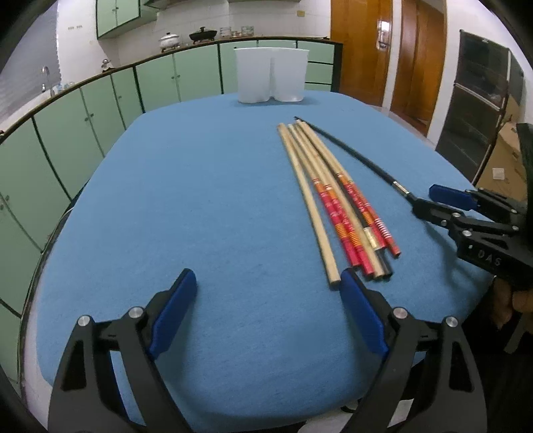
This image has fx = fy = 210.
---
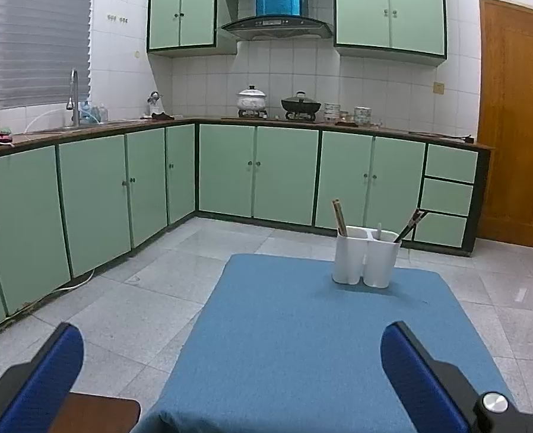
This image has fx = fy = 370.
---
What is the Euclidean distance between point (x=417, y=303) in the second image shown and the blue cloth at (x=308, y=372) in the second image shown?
Around 365 millimeters
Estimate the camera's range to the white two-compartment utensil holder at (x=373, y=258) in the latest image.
Around 821 millimeters
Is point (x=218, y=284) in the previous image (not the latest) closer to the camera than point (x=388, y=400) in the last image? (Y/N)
Y
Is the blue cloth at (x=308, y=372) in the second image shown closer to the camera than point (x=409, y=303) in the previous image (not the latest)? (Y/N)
N
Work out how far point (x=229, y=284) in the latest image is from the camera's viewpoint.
Around 831 millimeters
